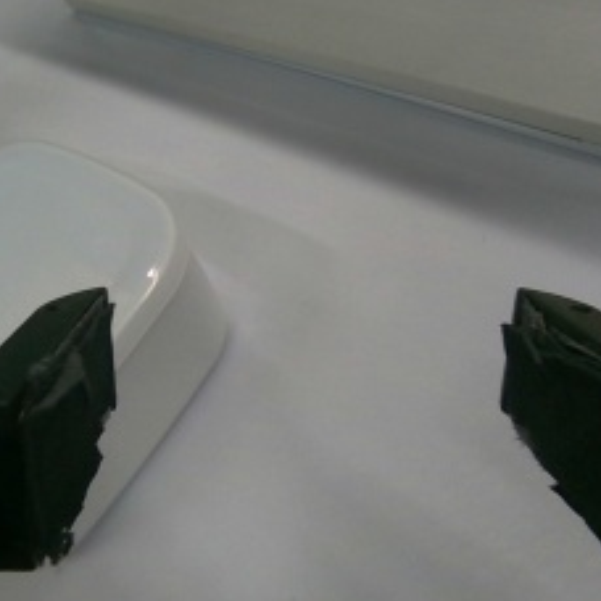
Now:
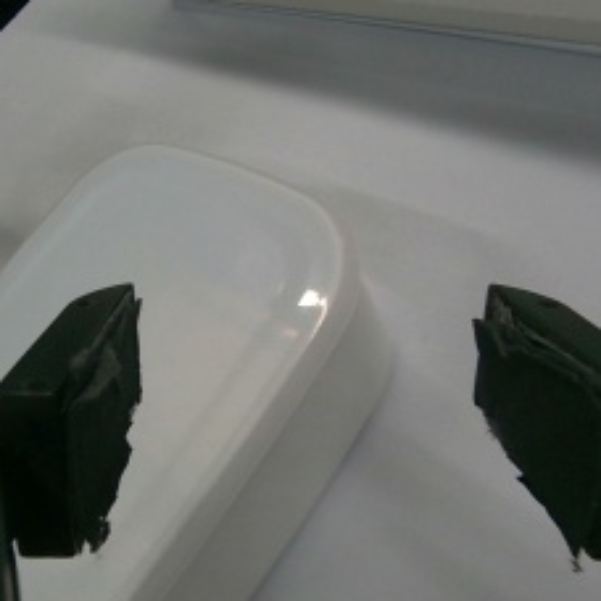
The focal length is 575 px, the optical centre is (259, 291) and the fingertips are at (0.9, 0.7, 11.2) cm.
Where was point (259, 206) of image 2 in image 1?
[114, 198]
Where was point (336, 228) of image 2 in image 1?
[172, 218]
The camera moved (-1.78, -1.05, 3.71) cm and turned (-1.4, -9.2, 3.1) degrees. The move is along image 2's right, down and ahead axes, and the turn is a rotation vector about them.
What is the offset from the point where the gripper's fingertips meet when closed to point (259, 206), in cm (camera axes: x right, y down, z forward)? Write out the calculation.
Same point in image 1: (114, 198)
Lens distortion: small
Without the rotation = (114, 198) rotated by (1.4, 9.2, -3.1) degrees = (204, 192)
Parallax in x = 204 - 259 = -55 px
Pixels from centre = 204 - 259 = -55 px
Depth = (focal length · move right - pixels from centre · move ahead) / parallax = (575 · (-1.78) - (-55) · 3.71) / (-55) = (-1023.5 - (-204.05)) / (-55) = -819.45 / (-55) = 14.9 cm
Right of the camera = (x - centre x) · depth / focal length = (259 - 259) · 14.9 / 575 = 0.0 cm
Down from the camera = (y - centre y) · depth / focal length = (206 - 291) · 14.9 / 575 = -2.2 cm
From the fingertips = (right, down, depth) - fingertips = (0.0, -2.2, 14.9) - (0.9, 0.7, 11.2) = (-0.9, -2.9, 3.7) cm
If I closed now, would that point be between the fingertips? no
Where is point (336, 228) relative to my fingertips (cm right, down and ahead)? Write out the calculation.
Same point in image 1: (172, 218)
Lens distortion: small
Without the rotation = (172, 218) rotated by (1.4, 9.2, -3.1) degrees = (261, 207)
Parallax in x = 261 - 336 = -75 px
Pixels from centre = 261 - 259 = 2 px
Depth = (focal length · move right - pixels from centre · move ahead) / parallax = (575 · (-1.78) - 2 · 3.71) / (-75) = (-1023.5 - 7.42) / (-75) = -1030.92 / (-75) = 13.7 cm
Right of the camera = (x - centre x) · depth / focal length = (336 - 259) · 13.7 / 575 = 1.8 cm
Down from the camera = (y - centre y) · depth / focal length = (228 - 291) · 13.7 / 575 = -1.5 cm
From the fingertips = (right, down, depth) - fingertips = (1.8, -1.5, 13.7) - (0.9, 0.7, 11.2) = (0.9, -2.2, 2.5) cm
If I closed now, would that point be between the fingertips? no
